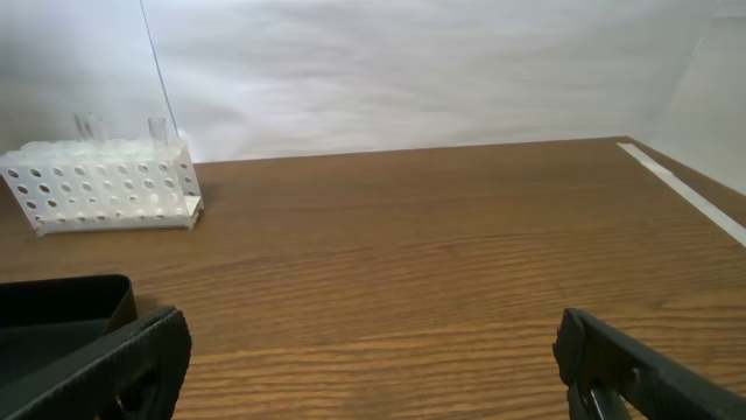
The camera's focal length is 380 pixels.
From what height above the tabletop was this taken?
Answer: 258mm.
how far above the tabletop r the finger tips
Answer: 179mm.
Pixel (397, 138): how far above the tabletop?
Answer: 20mm.
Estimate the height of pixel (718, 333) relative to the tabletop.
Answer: 0mm.
